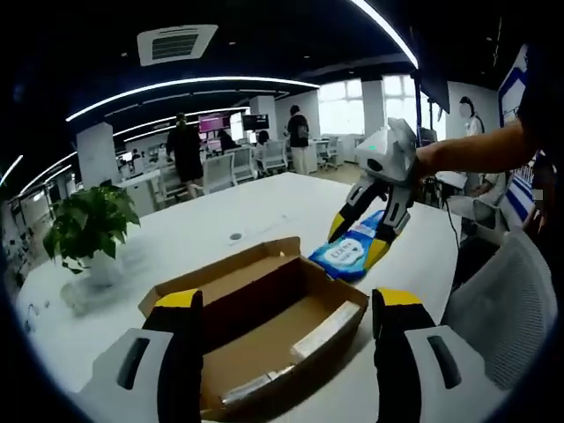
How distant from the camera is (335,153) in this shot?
476.9 cm

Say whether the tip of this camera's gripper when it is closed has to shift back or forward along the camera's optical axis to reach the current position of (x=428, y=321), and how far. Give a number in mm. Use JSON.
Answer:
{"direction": "back", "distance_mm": 64}

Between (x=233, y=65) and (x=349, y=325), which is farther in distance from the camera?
(x=233, y=65)

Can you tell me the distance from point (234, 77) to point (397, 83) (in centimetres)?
419.4

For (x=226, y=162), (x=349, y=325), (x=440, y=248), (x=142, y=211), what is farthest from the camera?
(x=142, y=211)

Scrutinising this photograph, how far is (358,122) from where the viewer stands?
15.534ft

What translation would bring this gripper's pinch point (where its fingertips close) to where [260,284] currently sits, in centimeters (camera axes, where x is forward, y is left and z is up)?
(16.6, 4.5, -7.4)

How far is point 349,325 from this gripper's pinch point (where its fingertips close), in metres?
0.169

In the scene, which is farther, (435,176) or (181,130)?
(181,130)

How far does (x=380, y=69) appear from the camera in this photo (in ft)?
11.041

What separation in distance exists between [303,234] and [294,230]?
0.041 metres

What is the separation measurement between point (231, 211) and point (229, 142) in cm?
248.1

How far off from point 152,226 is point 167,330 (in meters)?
0.860

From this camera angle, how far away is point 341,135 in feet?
16.602

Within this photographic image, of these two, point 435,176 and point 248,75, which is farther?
point 248,75

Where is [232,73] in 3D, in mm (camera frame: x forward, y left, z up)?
(3713, 1466, 3504)

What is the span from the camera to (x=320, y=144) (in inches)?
178.88

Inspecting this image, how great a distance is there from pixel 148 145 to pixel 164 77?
3154 mm

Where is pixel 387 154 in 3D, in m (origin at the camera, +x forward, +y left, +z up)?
(0.192, -0.116, 0.064)

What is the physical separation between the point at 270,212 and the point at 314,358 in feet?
1.959

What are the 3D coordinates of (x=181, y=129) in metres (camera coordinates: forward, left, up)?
(2.213, 1.559, 1.153)

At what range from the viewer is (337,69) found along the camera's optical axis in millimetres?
3642

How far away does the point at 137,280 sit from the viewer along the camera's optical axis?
0.371 metres

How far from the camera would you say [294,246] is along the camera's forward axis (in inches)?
14.13

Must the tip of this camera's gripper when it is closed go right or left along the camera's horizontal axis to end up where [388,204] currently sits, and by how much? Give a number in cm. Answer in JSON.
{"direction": "right", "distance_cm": 14.1}

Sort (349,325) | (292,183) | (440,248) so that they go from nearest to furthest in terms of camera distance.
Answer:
1. (349,325)
2. (440,248)
3. (292,183)

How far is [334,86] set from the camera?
483.7 cm
